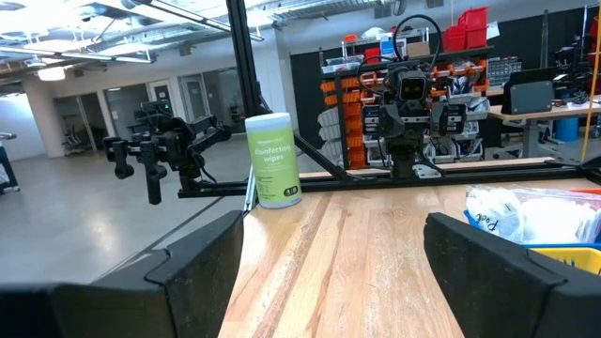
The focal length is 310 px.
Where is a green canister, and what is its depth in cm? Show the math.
Pixel: (269, 135)
Edges: (266, 115), (281, 206)
Size in pixels = sqrt((281 - 266)**2 + (206 - 115)**2) = 92 px
Real size ~ 21.1 cm
Distance = focal length * real size / size in pixels = 310 * 21.1 / 92 = 71.1 cm
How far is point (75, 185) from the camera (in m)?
4.84
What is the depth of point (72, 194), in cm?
444.8
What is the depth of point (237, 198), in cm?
83.7
